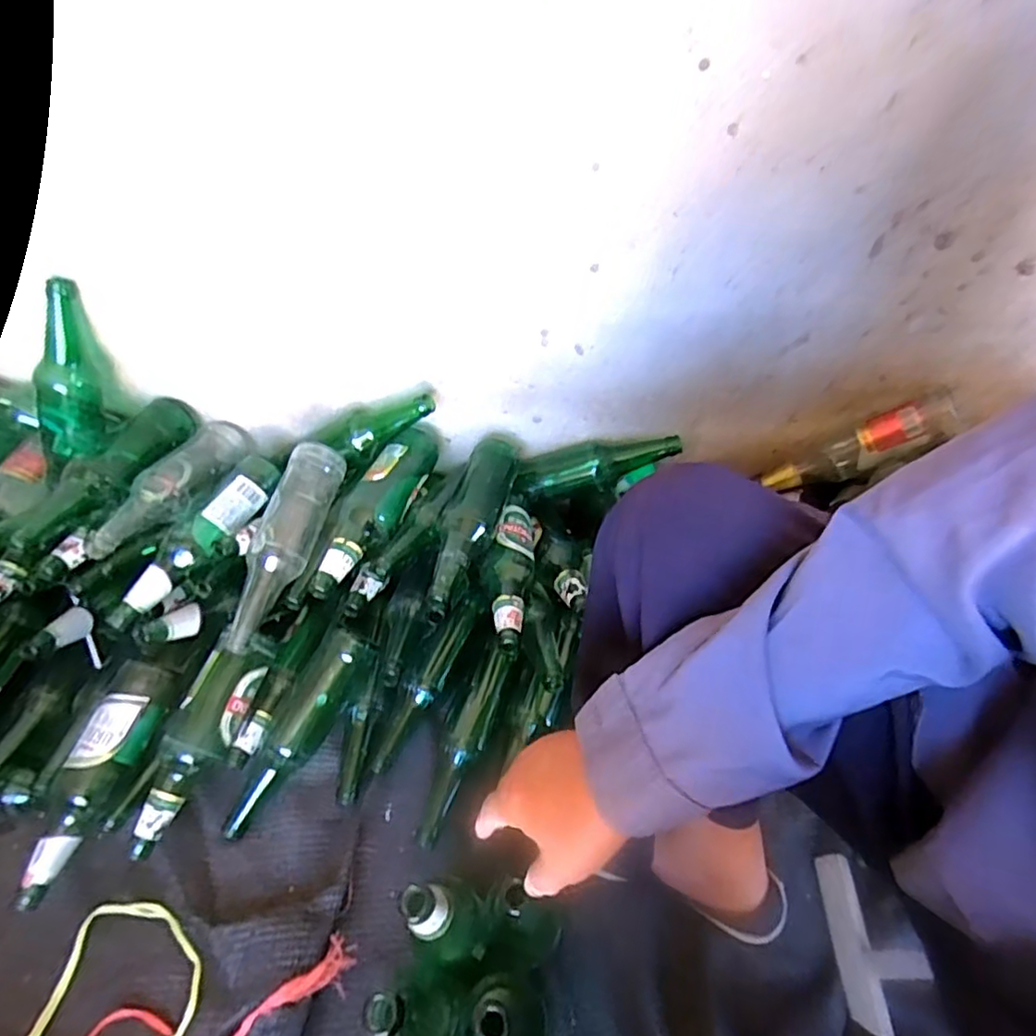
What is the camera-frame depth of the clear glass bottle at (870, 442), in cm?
83.2
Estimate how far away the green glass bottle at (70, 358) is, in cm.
75.6
